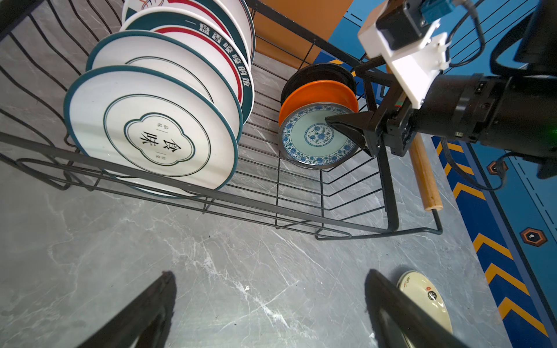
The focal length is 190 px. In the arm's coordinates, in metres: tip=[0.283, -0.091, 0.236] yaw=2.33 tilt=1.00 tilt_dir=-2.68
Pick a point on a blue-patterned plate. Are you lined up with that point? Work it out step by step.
Blue-patterned plate: at (313, 135)
Going straight down, the gripper lands at: (203, 279)
Offset right in the picture ≈ 0.158 m
Offset up in the picture ≈ 0.223 m
Picture right, in the arm's axes = (cos(yaw), sin(yaw)) = (cos(2.33), sin(2.33)) = (-0.688, 0.725)
Picture up, in the arm's axes = (-sin(yaw), cos(yaw)) = (-0.725, -0.688)
Move = offset right * picture right + offset up * picture up = 0.158 * (-0.688, 0.725) + 0.223 * (-0.725, -0.688) = (-0.270, -0.039) m
New position = tip + move = (0.283, -0.091) + (-0.270, -0.039) = (0.013, -0.130) m
Length of the move = sqrt((-0.270)^2 + (-0.039)^2) = 0.273 m
Lined up (within 0.02 m)? 0.273 >= 0.02, so no
